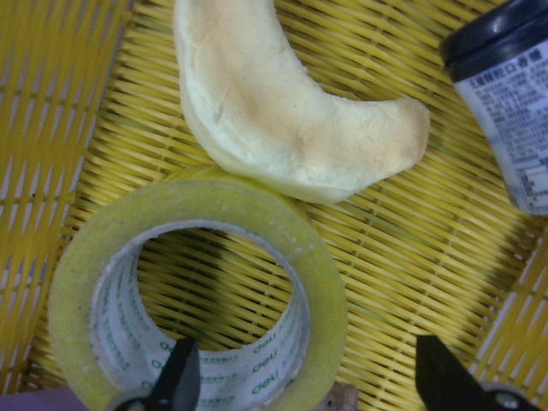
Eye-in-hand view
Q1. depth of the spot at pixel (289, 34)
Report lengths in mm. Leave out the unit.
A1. 174

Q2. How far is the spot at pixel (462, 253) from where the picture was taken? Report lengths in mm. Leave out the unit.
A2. 194

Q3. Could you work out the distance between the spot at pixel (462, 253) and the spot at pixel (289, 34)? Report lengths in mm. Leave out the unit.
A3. 131

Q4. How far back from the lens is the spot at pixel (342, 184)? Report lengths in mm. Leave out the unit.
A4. 153

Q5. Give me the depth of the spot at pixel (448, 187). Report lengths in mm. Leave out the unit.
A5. 188

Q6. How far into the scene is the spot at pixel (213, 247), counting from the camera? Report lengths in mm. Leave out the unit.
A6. 195

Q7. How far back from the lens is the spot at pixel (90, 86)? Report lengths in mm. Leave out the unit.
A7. 173

